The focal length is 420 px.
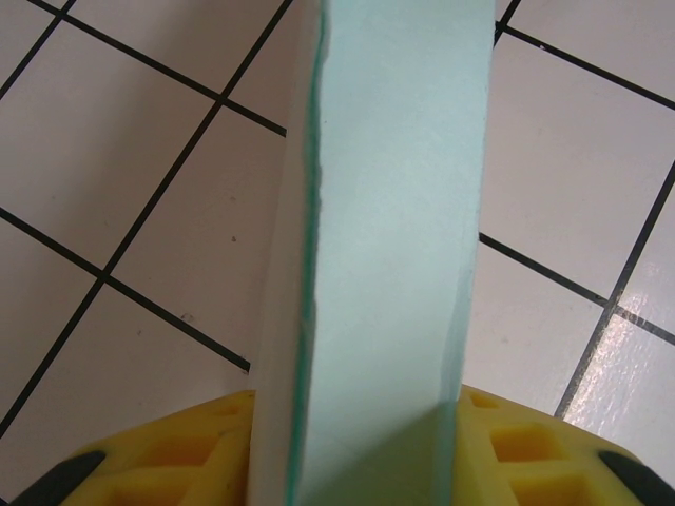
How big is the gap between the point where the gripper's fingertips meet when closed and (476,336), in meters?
0.102

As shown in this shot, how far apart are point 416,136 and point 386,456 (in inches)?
2.30

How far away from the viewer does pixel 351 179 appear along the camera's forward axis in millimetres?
77

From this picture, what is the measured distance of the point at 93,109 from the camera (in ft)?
0.668

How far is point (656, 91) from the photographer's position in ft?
0.634

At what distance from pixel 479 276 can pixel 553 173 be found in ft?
0.195

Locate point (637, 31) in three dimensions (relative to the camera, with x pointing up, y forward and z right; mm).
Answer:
(108, 199, 145)

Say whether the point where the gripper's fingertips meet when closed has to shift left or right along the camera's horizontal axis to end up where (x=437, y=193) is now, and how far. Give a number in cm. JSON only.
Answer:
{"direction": "right", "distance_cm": 1.8}

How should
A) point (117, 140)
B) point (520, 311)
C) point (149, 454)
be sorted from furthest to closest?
point (117, 140)
point (520, 311)
point (149, 454)

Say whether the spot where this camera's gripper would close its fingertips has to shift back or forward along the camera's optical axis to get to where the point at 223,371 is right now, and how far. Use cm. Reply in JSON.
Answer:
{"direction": "forward", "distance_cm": 8.5}

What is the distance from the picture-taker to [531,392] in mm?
172

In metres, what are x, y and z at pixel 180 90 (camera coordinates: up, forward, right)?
(0.081, 0.204, -0.076)

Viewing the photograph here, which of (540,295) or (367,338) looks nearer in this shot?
(367,338)

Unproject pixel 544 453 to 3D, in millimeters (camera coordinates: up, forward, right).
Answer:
(-32, 67, 34)

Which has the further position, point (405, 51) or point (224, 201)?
point (224, 201)

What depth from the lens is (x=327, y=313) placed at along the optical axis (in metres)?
0.073

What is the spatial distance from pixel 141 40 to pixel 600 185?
0.761 ft

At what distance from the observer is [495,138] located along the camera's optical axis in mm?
193

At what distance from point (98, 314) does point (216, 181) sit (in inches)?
3.14

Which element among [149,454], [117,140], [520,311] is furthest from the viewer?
[117,140]

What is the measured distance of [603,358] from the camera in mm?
173

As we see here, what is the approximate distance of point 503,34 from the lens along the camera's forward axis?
0.663 feet

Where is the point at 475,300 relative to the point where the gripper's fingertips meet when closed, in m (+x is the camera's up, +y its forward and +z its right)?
(0.014, 0.086, 0.059)

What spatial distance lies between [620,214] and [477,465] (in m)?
0.170

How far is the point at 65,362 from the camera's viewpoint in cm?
18.2

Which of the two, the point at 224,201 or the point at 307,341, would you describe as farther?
the point at 224,201
